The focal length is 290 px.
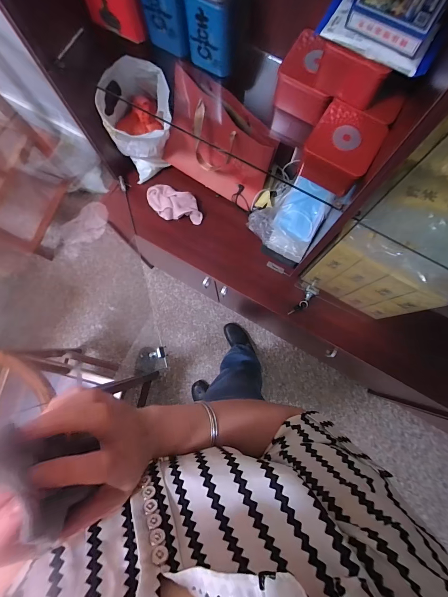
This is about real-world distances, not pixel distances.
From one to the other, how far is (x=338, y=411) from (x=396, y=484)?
398 millimetres

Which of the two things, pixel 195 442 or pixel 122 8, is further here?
pixel 122 8

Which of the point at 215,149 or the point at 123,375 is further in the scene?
the point at 123,375

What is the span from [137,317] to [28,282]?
57.7 cm

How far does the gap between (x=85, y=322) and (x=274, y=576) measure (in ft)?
4.517

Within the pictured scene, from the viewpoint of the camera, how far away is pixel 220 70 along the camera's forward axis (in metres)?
0.506

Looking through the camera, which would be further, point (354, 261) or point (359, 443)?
point (359, 443)

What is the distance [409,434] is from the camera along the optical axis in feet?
3.802

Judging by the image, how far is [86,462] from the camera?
0.604 ft

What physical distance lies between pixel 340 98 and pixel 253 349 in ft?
3.375

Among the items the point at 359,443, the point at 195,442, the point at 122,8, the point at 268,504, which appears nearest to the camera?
the point at 268,504

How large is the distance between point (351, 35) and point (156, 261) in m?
1.119

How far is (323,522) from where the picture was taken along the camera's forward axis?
0.205 metres

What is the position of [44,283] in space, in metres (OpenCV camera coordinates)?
(-0.873, -0.074, 1.388)

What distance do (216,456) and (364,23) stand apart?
20.46 inches

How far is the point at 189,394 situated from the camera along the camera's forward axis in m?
1.285

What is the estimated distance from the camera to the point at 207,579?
17.4 cm

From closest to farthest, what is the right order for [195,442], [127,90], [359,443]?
[195,442]
[127,90]
[359,443]

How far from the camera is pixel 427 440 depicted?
1.133 meters

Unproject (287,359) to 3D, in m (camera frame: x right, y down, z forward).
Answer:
(0.284, 0.277, 1.287)

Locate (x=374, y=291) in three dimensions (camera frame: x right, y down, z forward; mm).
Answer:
(317, -15, 604)

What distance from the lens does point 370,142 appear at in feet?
1.351

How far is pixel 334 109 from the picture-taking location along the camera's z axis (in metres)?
0.428
